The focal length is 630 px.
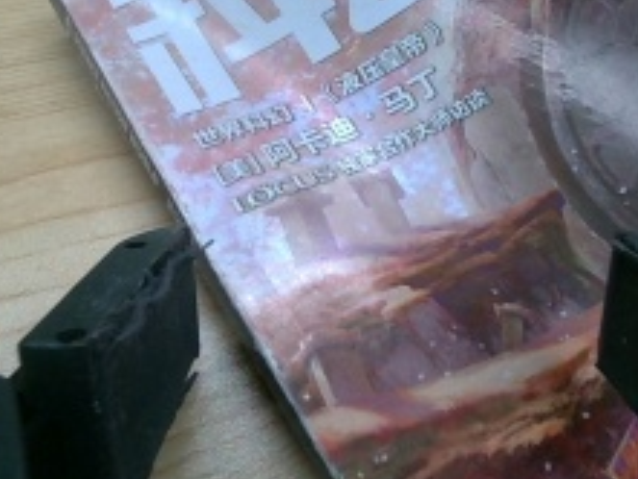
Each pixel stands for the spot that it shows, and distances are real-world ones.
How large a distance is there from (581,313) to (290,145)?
59 mm

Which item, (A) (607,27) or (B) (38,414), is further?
(A) (607,27)

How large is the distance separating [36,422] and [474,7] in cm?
11.4

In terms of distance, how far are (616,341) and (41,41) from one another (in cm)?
14.3

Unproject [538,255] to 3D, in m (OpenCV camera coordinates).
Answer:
(0.038, 0.003, 0.107)

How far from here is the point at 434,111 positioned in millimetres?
123

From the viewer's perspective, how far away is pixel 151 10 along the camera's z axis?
0.143 m

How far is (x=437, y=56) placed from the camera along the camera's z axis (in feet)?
0.417

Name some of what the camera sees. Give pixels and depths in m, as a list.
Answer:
- cover (405, 148): 0.119 m

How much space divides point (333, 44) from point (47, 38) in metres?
0.074

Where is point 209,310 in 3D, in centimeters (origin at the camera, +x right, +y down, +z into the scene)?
(-2.0, 1.3, 11.7)

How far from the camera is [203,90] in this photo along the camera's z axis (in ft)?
0.441

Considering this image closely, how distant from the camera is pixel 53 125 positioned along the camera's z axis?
5.46 inches

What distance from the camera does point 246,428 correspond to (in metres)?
0.105

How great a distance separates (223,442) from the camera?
0.103 meters

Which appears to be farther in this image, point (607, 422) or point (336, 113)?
point (336, 113)

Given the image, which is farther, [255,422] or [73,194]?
[73,194]

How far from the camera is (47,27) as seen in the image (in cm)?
15.8
